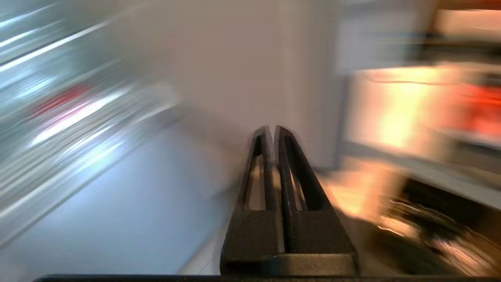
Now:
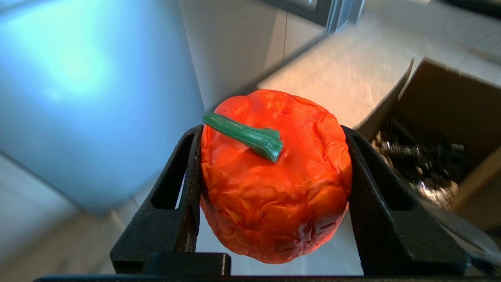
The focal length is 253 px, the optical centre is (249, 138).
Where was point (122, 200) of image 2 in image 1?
out of view
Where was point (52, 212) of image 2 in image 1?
out of view
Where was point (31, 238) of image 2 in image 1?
out of view
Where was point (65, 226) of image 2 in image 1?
out of view
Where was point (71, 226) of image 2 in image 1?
out of view
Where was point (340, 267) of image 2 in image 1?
out of view
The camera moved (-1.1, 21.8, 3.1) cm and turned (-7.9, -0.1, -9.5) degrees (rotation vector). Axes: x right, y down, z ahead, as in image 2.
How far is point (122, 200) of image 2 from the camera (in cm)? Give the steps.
Match in image 1: out of view, so can't triangulate
Estimated depth: about 104.6 cm
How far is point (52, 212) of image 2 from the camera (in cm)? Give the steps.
Match in image 1: out of view, so can't triangulate
Estimated depth: about 93.3 cm
